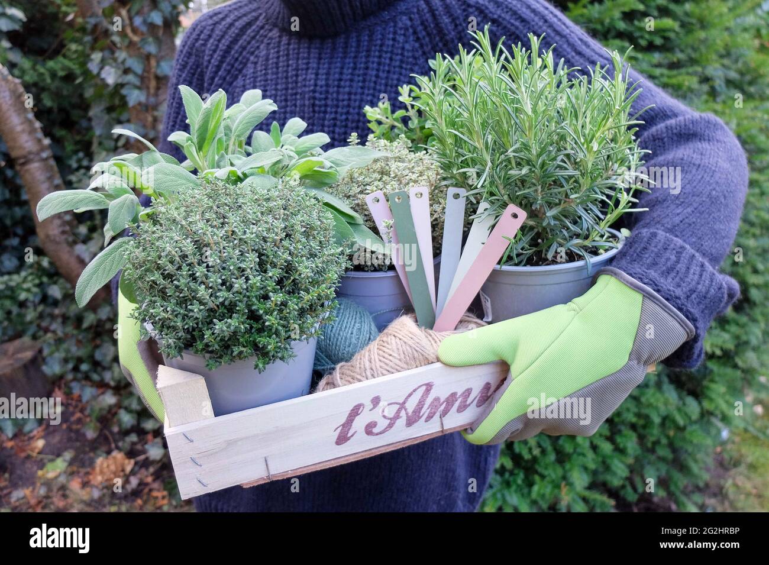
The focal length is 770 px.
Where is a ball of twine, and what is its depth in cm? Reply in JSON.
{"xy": [394, 352], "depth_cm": 61.9}
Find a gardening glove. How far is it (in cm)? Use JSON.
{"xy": [569, 360], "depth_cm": 63.2}
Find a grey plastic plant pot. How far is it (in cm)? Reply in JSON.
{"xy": [250, 380], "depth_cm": 58.5}
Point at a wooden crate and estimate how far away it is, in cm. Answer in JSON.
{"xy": [325, 426], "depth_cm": 60.0}
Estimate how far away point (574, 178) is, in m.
0.63
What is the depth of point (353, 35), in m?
0.87
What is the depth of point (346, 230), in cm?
62.8
